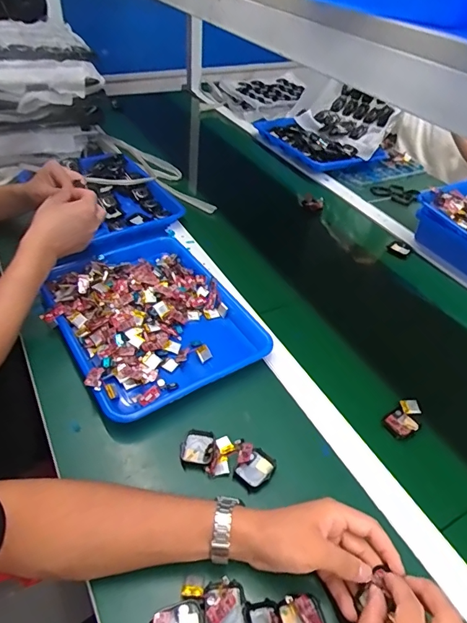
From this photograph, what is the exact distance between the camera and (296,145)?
1.13m

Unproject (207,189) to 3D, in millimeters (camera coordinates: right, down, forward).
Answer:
(-96, -455, 1601)

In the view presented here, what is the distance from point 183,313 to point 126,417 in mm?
199

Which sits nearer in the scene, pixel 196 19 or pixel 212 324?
pixel 212 324

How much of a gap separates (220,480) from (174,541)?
0.351 feet

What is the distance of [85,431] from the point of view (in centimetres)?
51.9

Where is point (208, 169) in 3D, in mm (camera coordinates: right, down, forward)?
(-89, -502, 1521)

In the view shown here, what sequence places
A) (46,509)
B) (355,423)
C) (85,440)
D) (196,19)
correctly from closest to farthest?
(46,509) → (85,440) → (355,423) → (196,19)

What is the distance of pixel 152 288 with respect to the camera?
25.89 inches

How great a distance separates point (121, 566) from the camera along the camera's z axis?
1.281ft

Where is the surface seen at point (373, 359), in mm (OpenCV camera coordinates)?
(459, 158, 1415)

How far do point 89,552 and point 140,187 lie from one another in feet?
2.32

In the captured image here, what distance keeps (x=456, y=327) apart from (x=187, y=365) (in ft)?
2.99

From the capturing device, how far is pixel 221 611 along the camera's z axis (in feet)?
1.27

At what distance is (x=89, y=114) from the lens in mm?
928

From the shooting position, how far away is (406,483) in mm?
513

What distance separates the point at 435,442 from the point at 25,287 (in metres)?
0.57

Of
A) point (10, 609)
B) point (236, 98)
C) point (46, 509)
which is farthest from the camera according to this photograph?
point (236, 98)

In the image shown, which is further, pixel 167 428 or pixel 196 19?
pixel 196 19

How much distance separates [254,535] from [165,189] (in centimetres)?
74.9

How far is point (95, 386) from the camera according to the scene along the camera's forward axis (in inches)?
20.90

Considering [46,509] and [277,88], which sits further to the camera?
[277,88]

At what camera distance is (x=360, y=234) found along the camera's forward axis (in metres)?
1.25
